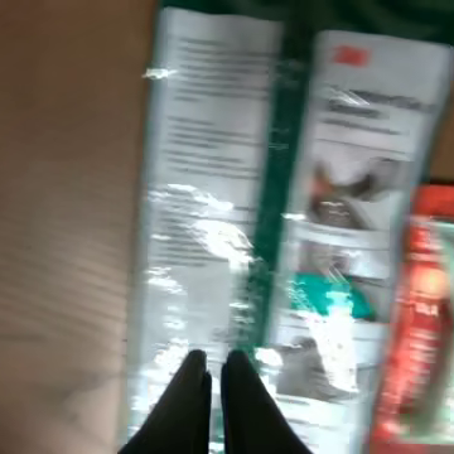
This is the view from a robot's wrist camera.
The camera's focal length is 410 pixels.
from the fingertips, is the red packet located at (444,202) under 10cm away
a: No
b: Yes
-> a
